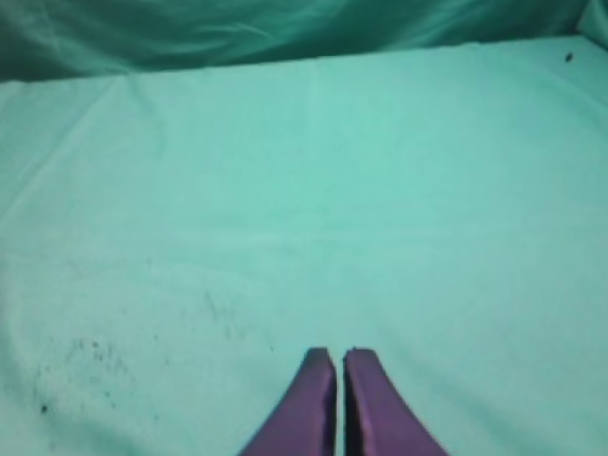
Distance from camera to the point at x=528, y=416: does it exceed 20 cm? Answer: yes
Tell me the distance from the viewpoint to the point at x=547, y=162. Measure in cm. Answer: ~43.9 cm
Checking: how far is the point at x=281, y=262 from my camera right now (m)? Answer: ~0.388 m
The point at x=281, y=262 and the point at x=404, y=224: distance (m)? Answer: ~0.088 m
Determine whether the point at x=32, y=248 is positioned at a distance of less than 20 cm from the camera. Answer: no
